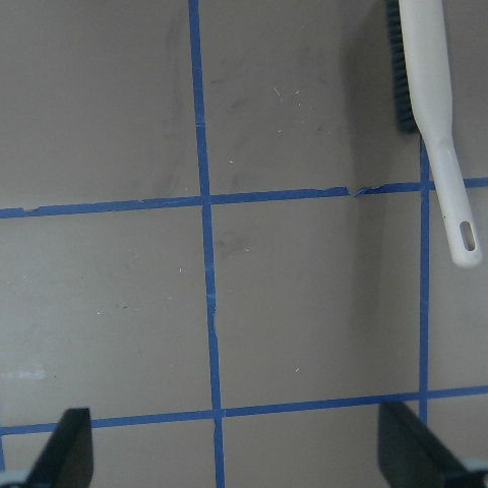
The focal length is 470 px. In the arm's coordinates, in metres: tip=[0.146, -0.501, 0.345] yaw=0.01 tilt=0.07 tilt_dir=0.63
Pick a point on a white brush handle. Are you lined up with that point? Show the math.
White brush handle: pixel (421, 15)
Where the gripper would land: (191, 279)
Error right in the picture ≈ 0.213 m
Error up in the picture ≈ 0.247 m
Picture right, in the arm's axes = (cos(yaw), sin(yaw)) = (cos(0.01), sin(0.01)) = (1.000, 0.010)
Picture up, in the arm's axes = (-sin(yaw), cos(yaw)) = (-0.010, 1.000)
Move = error right × picture right + error up × picture up = 0.213 × (1.000, 0.010) + 0.247 × (-0.010, 1.000) = (0.211, 0.249) m
New position = tip + move = (0.146, -0.501) + (0.211, 0.249) = (0.357, -0.252) m
Distance to move = √(0.211² + 0.249²) = 0.326 m
Lined up (within 0.02 m)? 0.326 ≥ 0.02, so no
